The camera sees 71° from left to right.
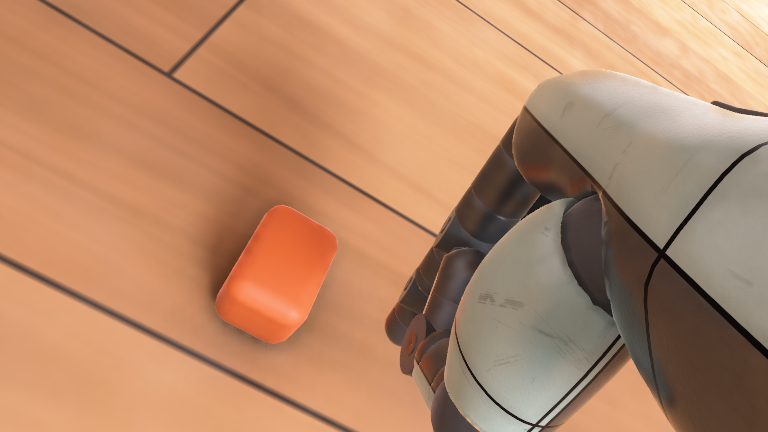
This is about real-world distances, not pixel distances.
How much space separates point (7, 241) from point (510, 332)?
0.200 metres

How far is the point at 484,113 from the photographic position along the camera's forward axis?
15.40 inches

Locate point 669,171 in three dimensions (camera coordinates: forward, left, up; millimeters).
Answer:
(72, -38, 6)

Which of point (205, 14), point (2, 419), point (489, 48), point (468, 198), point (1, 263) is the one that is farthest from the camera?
point (489, 48)

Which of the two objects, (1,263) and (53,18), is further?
(53,18)

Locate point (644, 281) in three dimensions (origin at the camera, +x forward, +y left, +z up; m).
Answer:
(0.068, -0.033, -0.008)

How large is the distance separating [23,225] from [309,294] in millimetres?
114

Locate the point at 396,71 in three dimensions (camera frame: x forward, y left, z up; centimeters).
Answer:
(36.8, -0.9, 9.8)

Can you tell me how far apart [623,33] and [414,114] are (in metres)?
0.358

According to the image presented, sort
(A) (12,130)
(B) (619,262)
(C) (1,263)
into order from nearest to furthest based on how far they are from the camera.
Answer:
(B) (619,262) → (C) (1,263) → (A) (12,130)

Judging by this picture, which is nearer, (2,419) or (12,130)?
(2,419)

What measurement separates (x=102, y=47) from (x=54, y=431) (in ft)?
0.592

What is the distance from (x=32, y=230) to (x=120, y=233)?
0.031 metres

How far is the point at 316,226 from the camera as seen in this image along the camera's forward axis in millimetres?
232

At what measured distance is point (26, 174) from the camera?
221 mm

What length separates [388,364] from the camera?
0.254 metres

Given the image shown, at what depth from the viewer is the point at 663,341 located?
0.066 m

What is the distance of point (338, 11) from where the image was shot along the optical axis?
371 millimetres

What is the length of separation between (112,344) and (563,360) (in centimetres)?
17.8

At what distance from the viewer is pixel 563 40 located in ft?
1.670

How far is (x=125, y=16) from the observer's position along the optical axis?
28.4 centimetres

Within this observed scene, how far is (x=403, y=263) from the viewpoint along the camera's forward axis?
0.946 feet
